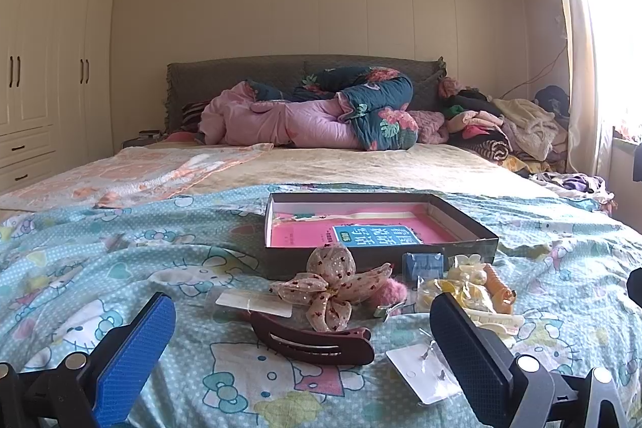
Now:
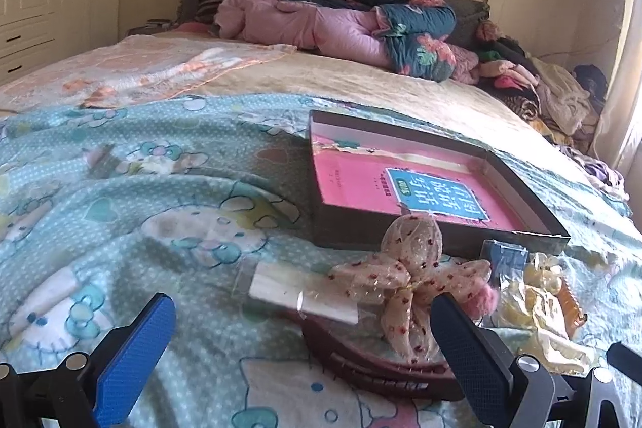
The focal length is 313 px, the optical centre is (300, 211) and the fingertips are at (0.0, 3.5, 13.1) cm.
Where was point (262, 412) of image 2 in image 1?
[223, 374]
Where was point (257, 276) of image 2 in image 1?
[222, 295]
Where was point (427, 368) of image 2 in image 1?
[337, 335]
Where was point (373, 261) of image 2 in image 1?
[300, 277]
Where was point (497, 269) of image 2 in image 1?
[414, 273]
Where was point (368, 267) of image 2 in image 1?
[294, 280]
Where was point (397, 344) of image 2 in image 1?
[316, 324]
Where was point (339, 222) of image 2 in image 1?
[279, 259]
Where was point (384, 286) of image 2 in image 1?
[306, 289]
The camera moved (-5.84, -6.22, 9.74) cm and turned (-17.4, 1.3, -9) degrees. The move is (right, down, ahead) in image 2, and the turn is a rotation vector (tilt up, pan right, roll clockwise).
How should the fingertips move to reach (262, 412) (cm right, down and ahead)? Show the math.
Same point in image 1: (223, 374)
Lens distortion: noticeable, but triangulation still works here
With the camera's turn undone = (223, 374) rotated by (17.4, -1.3, 9) degrees = (208, 255)
Shift in y = 255 − 412 = -157 px
Pixels from centre = 255 − 211 = 44 px
Depth = (focal length × move down − pixels from centre × move ahead) ÷ shift = (313 × (-6.22) − 44 × 9.74) ÷ (-157) = (-1946.86 − 428.56) ÷ (-157) = -2375.42 ÷ (-157) = 15.1 cm
Right of the camera ≈ -2.2 cm
Down from the camera ≈ 11.4 cm
From the fingertips = (right, down, depth) − fingertips = (-2.2, 11.4, 15.1) − (0.0, 3.5, 13.1) = (-2.2, 7.9, 2.0) cm
Would the fingertips close on that exact spot? no
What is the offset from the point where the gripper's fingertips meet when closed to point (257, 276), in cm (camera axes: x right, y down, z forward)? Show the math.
Same point in image 1: (222, 295)
Lens distortion: small
With the camera's turn undone = (222, 295) rotated by (17.4, -1.3, 9) degrees = (212, 185)
Shift in y = 185 − 276 = -91 px
Pixels from centre = 185 − 211 = -26 px
Depth = (focal length × move down − pixels from centre × move ahead) ÷ shift = (313 × (-6.22) − (-26) × 9.74) ÷ (-91) = (-1946.86 − (-253.24)) ÷ (-91) = -1693.62 ÷ (-91) = 18.6 cm
Right of the camera = (x − centre x) × depth ÷ focal length = (257 − 300) × 18.6 ÷ 313 = -2.6 cm
Down from the camera = (y − centre y) × depth ÷ focal length = (276 − 211) × 18.6 ÷ 313 = 3.9 cm
From the fingertips = (right, down, depth) − fingertips = (-2.6, 3.9, 18.6) − (0.0, 3.5, 13.1) = (-2.6, 0.4, 5.5) cm
Would the fingertips close on that exact spot? no
